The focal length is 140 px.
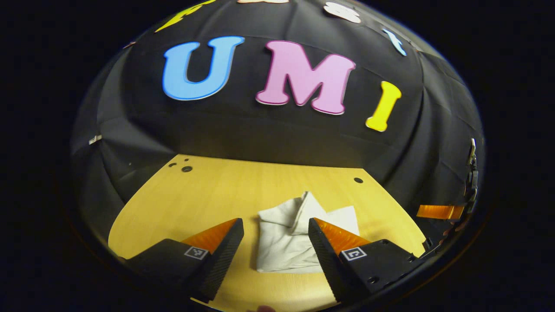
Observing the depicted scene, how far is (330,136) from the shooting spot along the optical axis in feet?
1.806

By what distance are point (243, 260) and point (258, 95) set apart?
0.542 m

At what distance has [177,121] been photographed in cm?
47.0

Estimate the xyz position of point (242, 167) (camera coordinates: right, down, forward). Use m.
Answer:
(-0.153, 0.046, 0.594)

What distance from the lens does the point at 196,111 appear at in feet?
1.454

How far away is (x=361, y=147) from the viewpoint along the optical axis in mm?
605

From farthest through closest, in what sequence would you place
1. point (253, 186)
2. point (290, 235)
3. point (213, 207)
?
1. point (253, 186)
2. point (213, 207)
3. point (290, 235)

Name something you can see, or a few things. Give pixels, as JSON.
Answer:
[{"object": "small square coded marker", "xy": [195, 252]}]

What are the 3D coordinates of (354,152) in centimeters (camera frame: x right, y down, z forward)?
(39.5, -3.1, 62.2)

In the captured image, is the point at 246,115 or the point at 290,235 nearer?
the point at 290,235

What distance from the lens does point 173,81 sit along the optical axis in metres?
0.318

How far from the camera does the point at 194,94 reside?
37.1 centimetres

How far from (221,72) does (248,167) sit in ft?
1.479

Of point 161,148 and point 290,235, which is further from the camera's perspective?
point 161,148

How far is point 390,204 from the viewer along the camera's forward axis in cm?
43.6

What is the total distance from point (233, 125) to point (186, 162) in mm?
312

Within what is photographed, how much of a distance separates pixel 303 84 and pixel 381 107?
1.303 ft

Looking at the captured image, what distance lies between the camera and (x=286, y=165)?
2.156 feet
